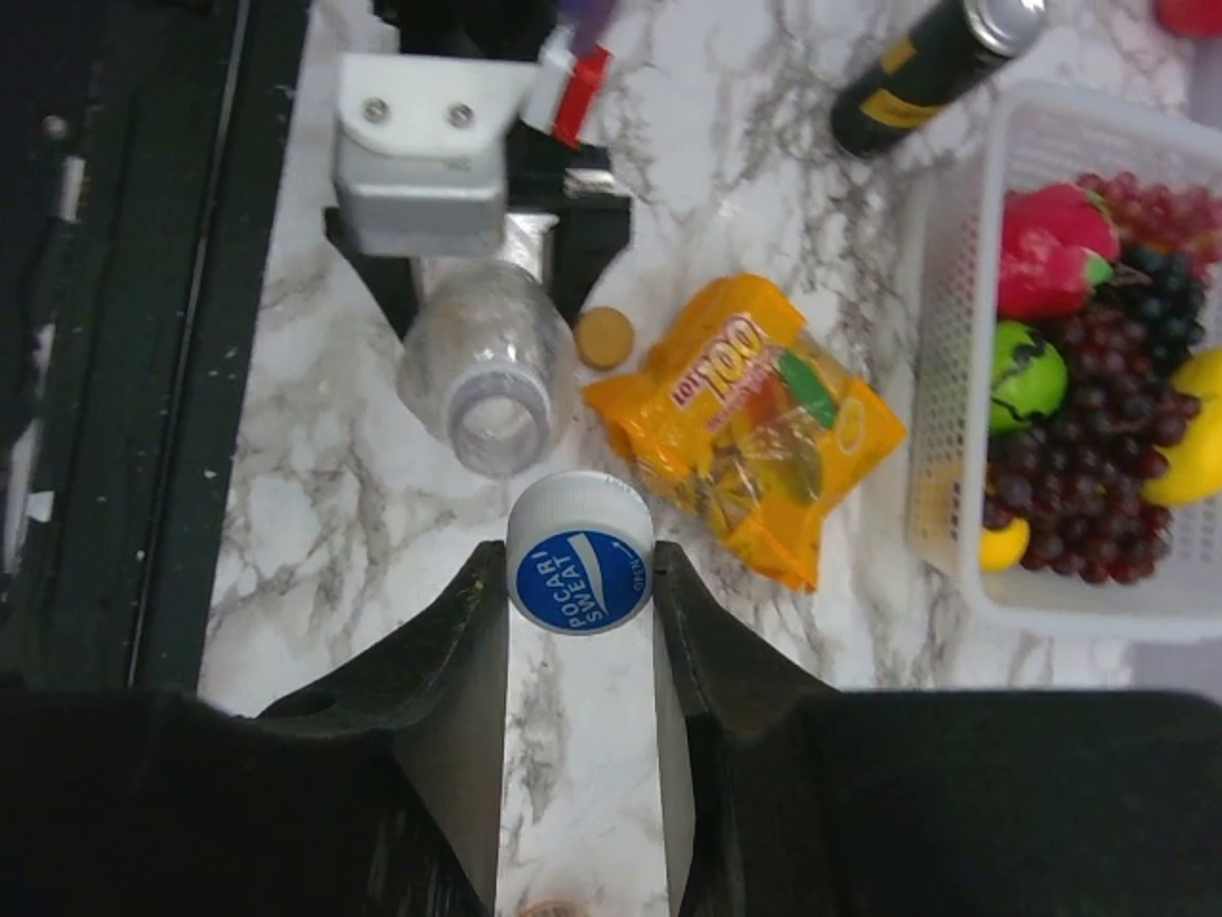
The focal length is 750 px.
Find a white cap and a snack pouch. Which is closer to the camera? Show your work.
White cap: at (579, 545), depth ≈ 13.5 cm
Snack pouch: at (739, 421), depth ≈ 44.9 cm
Depths: 13.5 < 44.9
Closer to the camera: white cap
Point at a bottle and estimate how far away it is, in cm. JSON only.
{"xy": [961, 39], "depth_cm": 42.1}
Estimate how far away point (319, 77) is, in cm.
44.6
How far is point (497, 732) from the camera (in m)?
0.106
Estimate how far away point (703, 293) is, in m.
0.490
